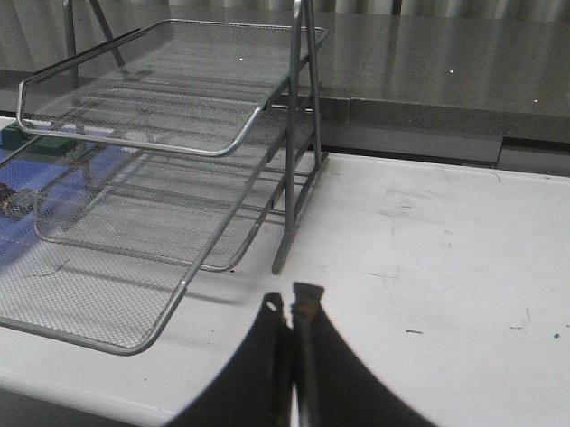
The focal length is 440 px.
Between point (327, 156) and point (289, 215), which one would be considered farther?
point (327, 156)

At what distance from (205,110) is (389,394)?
1.407ft

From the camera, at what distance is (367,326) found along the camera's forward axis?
16.94 inches

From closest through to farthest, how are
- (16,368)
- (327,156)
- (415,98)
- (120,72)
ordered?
(16,368) → (120,72) → (415,98) → (327,156)

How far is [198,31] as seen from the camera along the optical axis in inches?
26.59

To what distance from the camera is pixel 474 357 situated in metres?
0.40

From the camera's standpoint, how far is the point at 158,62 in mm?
614

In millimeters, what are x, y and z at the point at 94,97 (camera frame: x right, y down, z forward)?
(-217, -132, 506)

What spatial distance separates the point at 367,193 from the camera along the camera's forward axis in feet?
2.04

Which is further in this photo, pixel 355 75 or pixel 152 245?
pixel 355 75

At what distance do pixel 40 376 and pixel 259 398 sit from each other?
0.40m

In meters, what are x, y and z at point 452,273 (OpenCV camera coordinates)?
(0.182, 0.065, 0.488)

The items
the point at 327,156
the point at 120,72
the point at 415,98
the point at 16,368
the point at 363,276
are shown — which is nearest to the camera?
the point at 16,368

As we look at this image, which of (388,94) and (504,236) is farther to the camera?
(388,94)

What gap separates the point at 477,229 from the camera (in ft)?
1.80

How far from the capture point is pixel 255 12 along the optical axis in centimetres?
123.0

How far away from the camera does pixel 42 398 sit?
384 millimetres

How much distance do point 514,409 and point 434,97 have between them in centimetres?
44.0

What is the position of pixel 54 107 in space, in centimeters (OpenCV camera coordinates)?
(-24.8, -11.4, 47.9)

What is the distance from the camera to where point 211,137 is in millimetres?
414

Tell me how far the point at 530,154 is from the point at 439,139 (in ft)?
0.42

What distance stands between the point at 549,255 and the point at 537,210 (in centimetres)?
9.1

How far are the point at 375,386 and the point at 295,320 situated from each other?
1.08 inches
